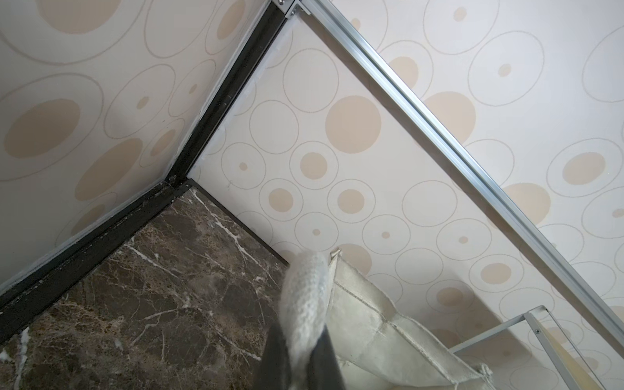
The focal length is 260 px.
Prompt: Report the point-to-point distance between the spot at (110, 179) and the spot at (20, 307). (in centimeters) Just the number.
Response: 16.6

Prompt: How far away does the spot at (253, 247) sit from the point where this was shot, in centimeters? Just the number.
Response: 58.6

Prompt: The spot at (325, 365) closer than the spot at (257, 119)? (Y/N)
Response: Y.

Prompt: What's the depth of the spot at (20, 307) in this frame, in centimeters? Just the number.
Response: 27.8

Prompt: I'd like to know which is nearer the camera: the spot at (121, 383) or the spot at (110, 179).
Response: spot at (121, 383)

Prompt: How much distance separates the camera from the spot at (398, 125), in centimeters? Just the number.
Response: 50.1

